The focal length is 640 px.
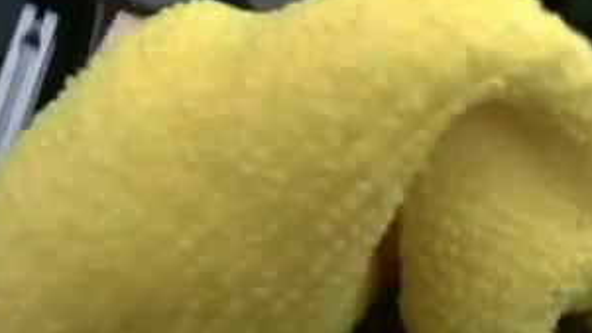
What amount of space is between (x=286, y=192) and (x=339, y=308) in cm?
1.5

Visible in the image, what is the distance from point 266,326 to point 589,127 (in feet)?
0.13

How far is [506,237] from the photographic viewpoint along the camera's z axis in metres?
0.07

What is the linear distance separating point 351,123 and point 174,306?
0.02 meters

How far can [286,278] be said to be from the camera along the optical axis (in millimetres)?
64

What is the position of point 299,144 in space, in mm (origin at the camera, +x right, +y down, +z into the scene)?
(1, -2, 61)

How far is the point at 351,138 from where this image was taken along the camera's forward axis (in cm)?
6.1

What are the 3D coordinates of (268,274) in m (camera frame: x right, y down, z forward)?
(-0.002, 0.011, 0.063)

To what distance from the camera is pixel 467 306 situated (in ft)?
0.21

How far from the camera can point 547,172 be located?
0.215 ft

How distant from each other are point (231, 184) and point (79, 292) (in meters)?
0.02

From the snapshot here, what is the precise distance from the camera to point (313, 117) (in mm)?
61

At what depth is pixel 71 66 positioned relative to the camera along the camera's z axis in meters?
0.42

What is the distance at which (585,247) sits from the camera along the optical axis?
0.07 meters

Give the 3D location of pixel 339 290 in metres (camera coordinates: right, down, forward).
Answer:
(0.005, 0.013, 0.066)

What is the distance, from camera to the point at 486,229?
0.216 feet
